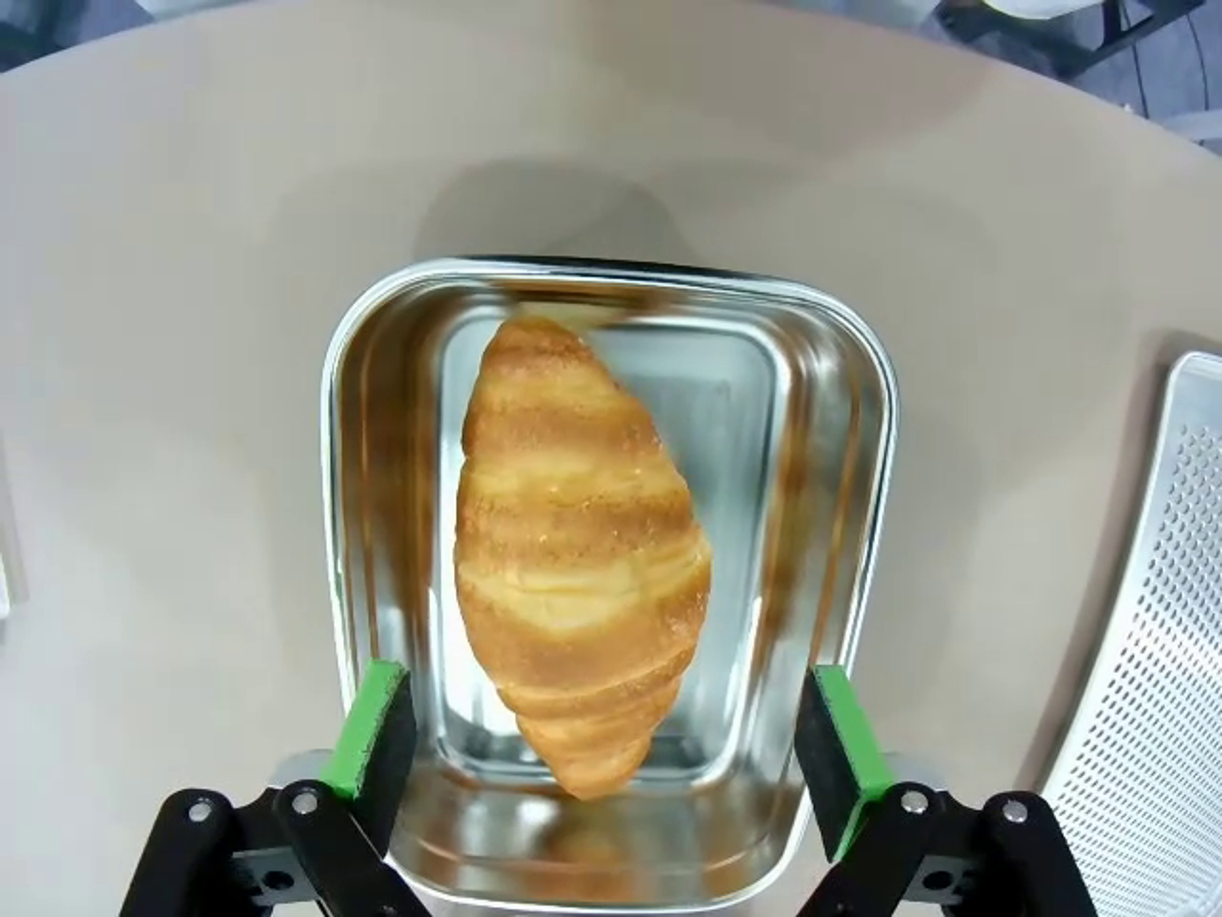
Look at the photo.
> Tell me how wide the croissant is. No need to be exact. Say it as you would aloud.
seven centimetres
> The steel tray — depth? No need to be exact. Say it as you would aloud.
fifteen centimetres
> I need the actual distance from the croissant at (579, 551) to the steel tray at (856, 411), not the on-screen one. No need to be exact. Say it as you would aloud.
seven centimetres
